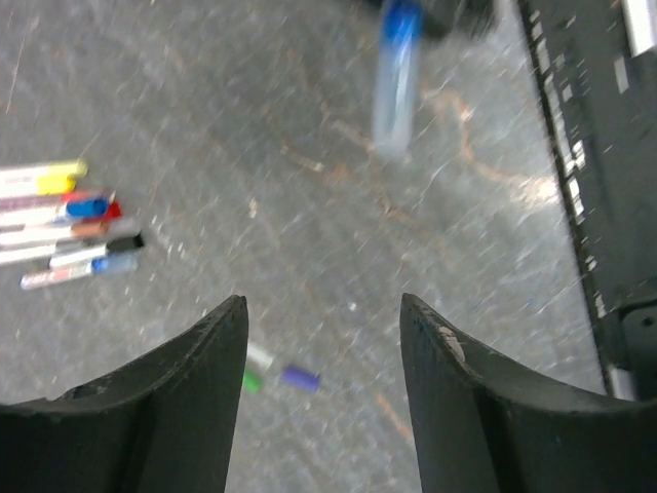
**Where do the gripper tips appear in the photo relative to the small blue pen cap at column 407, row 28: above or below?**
below

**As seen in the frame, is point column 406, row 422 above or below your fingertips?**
below

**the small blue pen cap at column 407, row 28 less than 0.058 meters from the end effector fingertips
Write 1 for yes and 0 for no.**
0

